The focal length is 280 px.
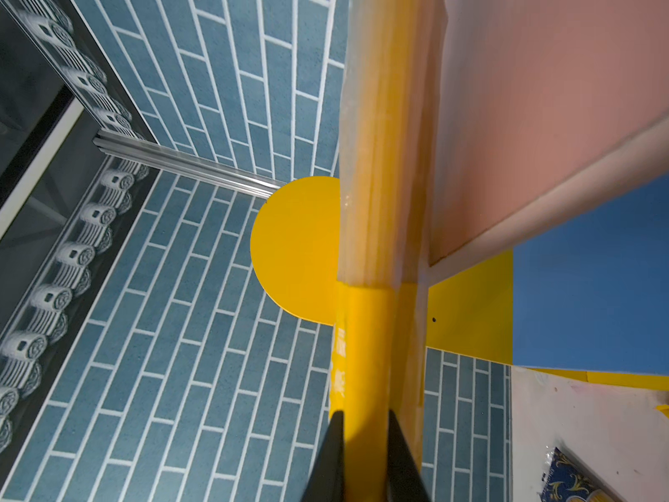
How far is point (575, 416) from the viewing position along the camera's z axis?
16.04 inches

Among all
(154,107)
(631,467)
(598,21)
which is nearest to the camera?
(598,21)

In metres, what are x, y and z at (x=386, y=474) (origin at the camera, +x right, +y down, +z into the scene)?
(0.013, 0.050, 0.065)

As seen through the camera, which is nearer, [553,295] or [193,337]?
[553,295]

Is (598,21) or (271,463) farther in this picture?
(271,463)

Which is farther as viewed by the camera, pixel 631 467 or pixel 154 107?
pixel 154 107

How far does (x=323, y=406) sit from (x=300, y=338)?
13.0 cm

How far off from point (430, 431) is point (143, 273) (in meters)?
0.64

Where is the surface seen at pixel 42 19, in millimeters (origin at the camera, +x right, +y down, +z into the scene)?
(-393, -294, 437)

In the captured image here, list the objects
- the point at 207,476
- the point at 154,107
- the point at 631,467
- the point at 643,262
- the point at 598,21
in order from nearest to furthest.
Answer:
the point at 598,21 < the point at 643,262 < the point at 631,467 < the point at 207,476 < the point at 154,107

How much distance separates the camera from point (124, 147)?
63.9 cm

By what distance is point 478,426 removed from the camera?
57.6 cm

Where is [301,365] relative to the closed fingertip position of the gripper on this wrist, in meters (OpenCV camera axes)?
(-0.070, 0.161, 0.473)

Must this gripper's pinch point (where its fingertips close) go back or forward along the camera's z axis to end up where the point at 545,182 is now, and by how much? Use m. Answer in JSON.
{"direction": "back", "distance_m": 0.031}

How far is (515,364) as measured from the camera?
381mm

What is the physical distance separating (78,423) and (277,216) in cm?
46.0

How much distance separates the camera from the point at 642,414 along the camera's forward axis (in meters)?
0.33

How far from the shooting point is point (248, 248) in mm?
628

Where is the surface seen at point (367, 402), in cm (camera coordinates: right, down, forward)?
(0.7, 3.1, 6.0)

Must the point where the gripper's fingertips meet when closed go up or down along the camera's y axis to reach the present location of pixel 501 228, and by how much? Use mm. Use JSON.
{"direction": "up", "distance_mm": 60}

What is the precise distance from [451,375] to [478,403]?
8.3 centimetres

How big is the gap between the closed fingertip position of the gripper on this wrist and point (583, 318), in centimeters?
34.7

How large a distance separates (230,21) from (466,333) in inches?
19.40

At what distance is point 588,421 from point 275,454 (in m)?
0.51

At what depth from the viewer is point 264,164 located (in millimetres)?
616

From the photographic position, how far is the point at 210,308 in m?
0.57

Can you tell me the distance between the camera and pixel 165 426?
0.50 meters
